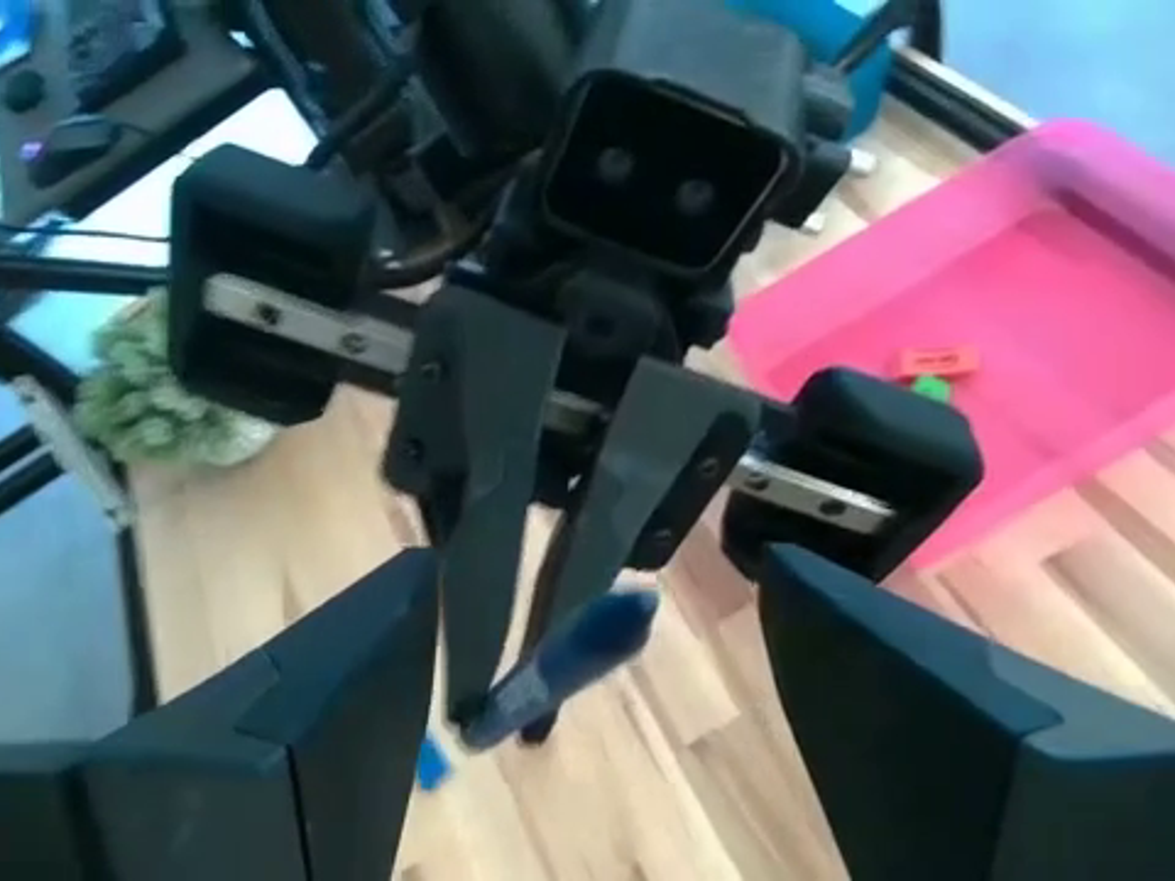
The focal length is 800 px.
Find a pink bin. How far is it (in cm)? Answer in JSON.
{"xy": [1070, 260], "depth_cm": 51.0}
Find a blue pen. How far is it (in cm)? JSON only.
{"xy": [515, 701], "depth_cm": 11.8}
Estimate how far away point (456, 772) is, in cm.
48.1
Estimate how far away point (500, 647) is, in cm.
13.2
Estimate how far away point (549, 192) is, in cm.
16.8
